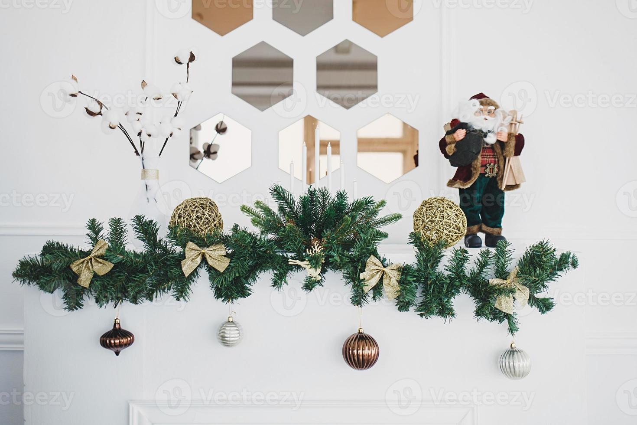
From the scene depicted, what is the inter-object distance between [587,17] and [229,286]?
141 centimetres

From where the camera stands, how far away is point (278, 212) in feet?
3.04

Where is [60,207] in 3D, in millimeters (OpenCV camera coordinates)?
(-789, -15, 1385)

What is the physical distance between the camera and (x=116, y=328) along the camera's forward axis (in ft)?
2.95

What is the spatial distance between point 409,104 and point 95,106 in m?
0.91

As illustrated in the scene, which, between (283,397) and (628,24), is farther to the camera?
(628,24)

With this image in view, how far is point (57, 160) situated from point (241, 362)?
92 cm

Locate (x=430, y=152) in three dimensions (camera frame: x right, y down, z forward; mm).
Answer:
(354, -189, 1431)

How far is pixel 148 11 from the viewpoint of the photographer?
55.6 inches

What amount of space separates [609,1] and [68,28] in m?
1.72

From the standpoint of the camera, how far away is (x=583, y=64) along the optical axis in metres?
1.44

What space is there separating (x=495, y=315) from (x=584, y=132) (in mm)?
860

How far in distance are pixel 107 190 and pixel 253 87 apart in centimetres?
55

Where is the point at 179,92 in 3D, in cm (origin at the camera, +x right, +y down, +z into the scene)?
(-36, -31, 117)

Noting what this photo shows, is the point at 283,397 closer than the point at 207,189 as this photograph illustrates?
Yes

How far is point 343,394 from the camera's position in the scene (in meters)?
0.93

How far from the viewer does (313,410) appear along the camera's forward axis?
0.93 metres

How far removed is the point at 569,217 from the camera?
1.41m

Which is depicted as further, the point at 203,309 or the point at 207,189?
the point at 207,189

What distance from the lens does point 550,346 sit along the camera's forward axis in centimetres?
93

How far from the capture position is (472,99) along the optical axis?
3.89 ft
